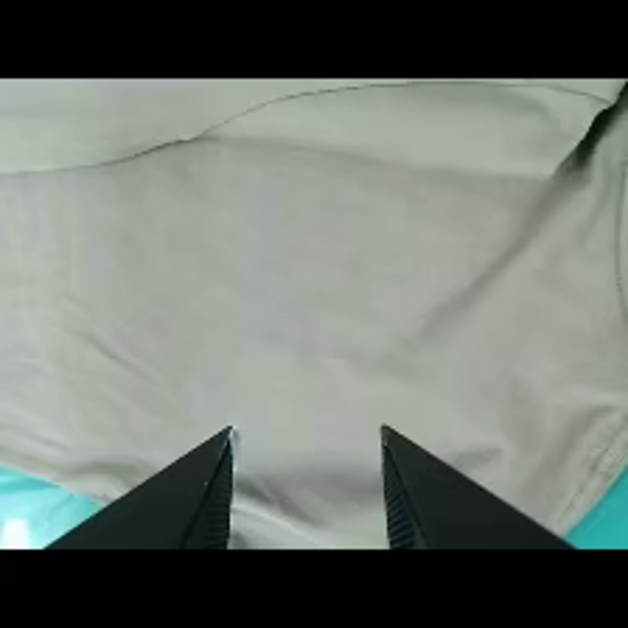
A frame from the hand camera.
### What depth would a depth sensor at the camera report for point (79,116)? (in centimeters)
35.8 cm

### Give the depth of point (508,340) relative to the camera. (in centimeters)
30.1 cm

### Checking: how far is point (124,475) from my camera right now? (in centimeters)
43.2 cm

### point (525,447) vs point (239,438), which is further away
point (239,438)

### Distance of point (259,463) relative to point (239,438)? (in centimeters)
1.9 cm

